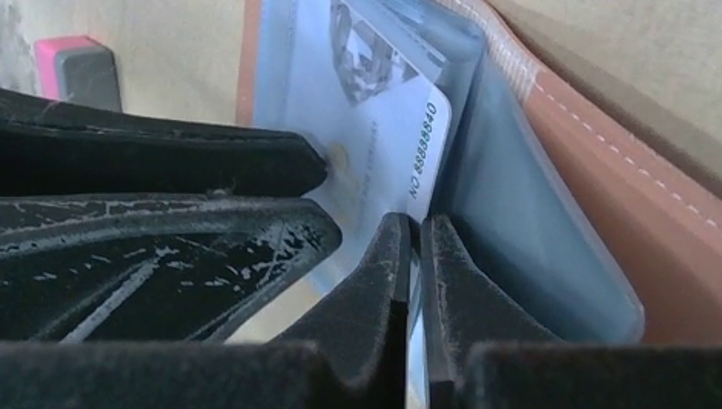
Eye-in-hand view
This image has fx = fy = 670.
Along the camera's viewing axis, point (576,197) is 11.4cm out.
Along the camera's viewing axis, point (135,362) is 3.6cm out.
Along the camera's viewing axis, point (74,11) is 32.1cm out.
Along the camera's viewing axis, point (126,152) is 15.2cm out.
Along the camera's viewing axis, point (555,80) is 11.4cm out.
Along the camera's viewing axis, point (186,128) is 15.6cm out.
